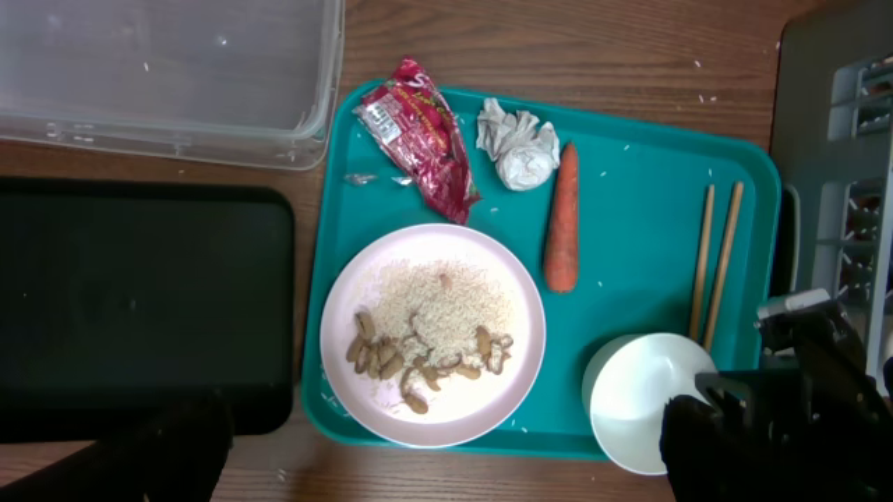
(1) Would you be wrong to say the white bowl at (643,368) is in neither the centre nor the left of the picture?
Solution: no
(2) Asked to hand over the left-hand one of the two as seen in the picture, which would you give, the red wrapper or the carrot?
Solution: the red wrapper
(3) From the viewpoint of someone standing in front of the camera but facing away from the lens, on which side, right or left, does the carrot sit relative to the red wrapper?
Solution: right
